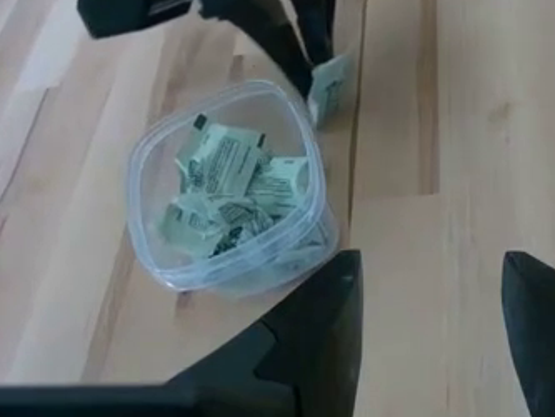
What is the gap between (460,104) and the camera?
0.265 metres

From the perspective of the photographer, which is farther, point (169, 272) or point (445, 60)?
point (445, 60)

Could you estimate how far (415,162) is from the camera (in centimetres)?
26.2

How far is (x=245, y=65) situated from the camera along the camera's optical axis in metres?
0.341

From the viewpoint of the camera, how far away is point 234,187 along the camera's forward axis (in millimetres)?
232

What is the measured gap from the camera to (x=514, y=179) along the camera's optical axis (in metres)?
0.235

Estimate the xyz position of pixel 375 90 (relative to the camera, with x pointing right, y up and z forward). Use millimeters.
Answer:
(54, 65, 292)

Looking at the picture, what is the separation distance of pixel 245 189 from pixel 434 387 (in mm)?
112

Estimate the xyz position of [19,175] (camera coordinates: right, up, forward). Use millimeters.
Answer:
(-159, 21, 375)

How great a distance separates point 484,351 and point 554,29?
17.5cm

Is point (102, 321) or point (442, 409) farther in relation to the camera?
point (102, 321)

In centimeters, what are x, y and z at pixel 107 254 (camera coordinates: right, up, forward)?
(-8.9, -2.4, 31.5)

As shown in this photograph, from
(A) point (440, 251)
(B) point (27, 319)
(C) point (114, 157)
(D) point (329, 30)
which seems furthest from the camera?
(C) point (114, 157)

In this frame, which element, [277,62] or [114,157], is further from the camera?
[114,157]

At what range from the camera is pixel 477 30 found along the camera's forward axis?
0.926ft

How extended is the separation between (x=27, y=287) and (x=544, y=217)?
10.80 inches

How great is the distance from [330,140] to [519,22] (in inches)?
4.84

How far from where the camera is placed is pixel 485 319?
8.45 inches

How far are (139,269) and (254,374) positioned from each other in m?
0.248

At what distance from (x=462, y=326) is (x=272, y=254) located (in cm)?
8.4

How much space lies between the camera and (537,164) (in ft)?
0.767

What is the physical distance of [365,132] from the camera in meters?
0.282

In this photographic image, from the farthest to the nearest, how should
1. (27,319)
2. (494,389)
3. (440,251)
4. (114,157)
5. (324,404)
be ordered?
(114,157) → (27,319) → (440,251) → (494,389) → (324,404)
